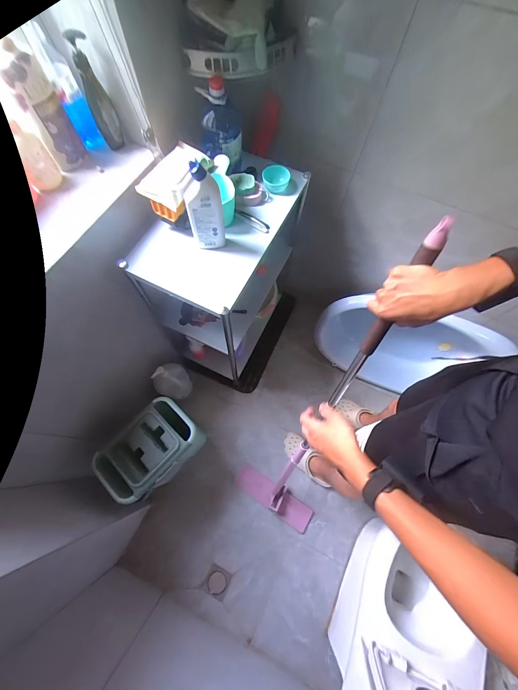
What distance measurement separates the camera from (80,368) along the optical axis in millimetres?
916

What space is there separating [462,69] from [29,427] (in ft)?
4.81

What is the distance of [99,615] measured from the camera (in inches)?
33.71

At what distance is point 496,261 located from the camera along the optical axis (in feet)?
1.17

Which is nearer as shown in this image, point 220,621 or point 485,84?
point 485,84

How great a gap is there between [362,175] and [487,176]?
34.8cm

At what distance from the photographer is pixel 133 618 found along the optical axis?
907mm

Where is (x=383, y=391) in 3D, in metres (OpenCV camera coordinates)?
(0.659, 0.245, 1.456)

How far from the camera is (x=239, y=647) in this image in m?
1.03

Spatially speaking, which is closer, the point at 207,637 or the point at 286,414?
the point at 207,637

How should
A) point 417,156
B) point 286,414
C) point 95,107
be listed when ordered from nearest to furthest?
point 95,107 < point 417,156 < point 286,414

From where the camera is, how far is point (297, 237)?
1175mm

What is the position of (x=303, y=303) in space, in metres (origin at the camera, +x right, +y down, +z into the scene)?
(0.249, -0.231, 1.539)

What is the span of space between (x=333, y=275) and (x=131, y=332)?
0.97m

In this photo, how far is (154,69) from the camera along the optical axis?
28.64 inches

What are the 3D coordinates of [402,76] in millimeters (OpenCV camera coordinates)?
(349, -653, 668)

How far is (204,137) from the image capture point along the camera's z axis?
787mm

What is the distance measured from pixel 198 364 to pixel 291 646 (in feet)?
3.93

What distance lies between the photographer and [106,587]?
3.175ft

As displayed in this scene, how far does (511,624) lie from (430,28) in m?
1.02

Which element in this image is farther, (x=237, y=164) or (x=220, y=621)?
(x=220, y=621)

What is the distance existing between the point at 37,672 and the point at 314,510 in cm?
97.1

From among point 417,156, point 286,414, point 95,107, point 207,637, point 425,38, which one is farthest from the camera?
point 286,414
